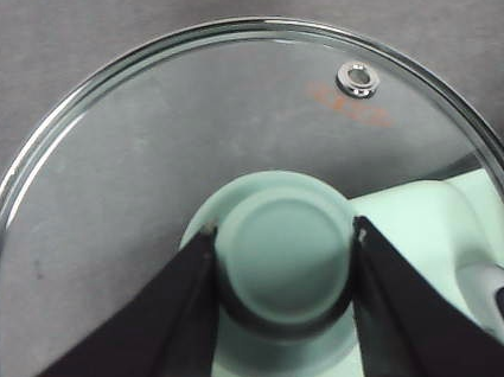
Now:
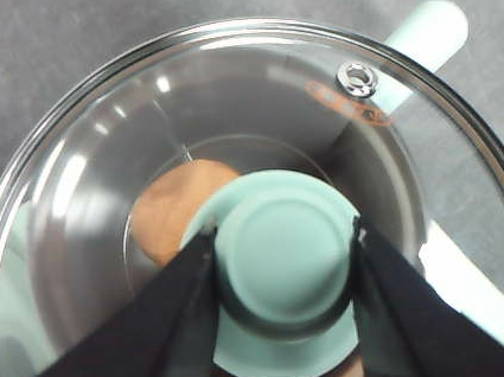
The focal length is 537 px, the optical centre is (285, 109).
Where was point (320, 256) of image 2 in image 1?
moved
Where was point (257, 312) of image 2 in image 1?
moved
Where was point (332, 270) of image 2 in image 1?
moved
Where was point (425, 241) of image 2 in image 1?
out of view
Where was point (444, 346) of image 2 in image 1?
on the gripper
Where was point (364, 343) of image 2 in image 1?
on the gripper
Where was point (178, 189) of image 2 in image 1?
out of view
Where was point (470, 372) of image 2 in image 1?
on the gripper
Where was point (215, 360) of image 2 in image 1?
moved
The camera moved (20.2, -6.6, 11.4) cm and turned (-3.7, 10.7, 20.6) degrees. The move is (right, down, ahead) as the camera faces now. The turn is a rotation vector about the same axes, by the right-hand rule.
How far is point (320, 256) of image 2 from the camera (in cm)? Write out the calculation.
In image 1: it moved, so can't triangulate
Depth by eye ≈ 10.7 cm
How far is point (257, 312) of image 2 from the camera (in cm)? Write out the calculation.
In image 1: it moved, so can't triangulate
Depth by eye ≈ 10.2 cm
